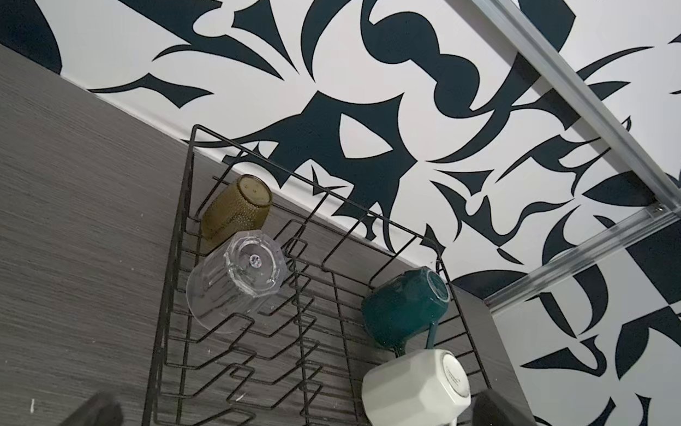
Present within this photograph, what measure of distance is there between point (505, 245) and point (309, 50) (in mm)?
625

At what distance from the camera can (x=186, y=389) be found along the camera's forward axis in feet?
1.160

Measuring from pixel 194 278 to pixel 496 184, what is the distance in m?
0.613

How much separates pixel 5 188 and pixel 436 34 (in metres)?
0.568

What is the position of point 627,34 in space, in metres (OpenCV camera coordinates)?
(0.408, -0.242, 0.584)

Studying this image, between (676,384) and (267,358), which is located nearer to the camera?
(267,358)

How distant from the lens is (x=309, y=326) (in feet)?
1.533

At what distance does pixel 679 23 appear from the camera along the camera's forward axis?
584 mm

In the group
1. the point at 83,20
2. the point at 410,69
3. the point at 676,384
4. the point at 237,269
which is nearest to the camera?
the point at 237,269

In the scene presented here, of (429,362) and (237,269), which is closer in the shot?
(237,269)

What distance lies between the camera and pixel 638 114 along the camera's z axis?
688 millimetres

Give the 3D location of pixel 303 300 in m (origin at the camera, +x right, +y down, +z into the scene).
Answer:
(-0.058, 0.121, 0.541)

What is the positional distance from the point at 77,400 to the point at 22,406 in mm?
38

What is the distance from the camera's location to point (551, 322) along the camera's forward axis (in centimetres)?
93.1

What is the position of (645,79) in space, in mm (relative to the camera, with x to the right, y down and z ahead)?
(473, -197, 642)

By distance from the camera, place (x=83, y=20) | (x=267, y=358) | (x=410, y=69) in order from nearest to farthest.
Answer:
(x=267, y=358) < (x=83, y=20) < (x=410, y=69)

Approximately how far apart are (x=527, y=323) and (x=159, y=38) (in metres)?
0.982

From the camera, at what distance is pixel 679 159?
773 mm

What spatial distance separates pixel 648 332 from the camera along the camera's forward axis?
0.797 meters

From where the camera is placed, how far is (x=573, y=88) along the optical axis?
60.0 cm

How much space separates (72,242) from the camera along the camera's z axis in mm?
352

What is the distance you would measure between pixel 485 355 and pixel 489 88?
51.4 centimetres

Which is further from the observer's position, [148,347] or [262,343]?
[262,343]
